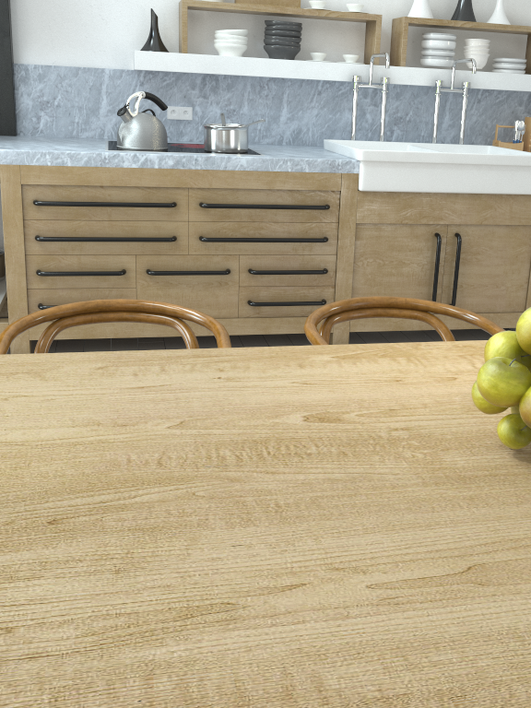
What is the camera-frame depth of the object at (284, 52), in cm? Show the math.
Edges: (263, 48), (299, 50)
Physical size across the line of sight ≈ 20.0 cm
Size in pixels = √((299 - 263)² + (50 - 48)²) = 36 px
Focal length ≈ 820 px
Depth = focal length × physical size / size in pixels = 820 × 20.0 / 36 = 455.6 cm
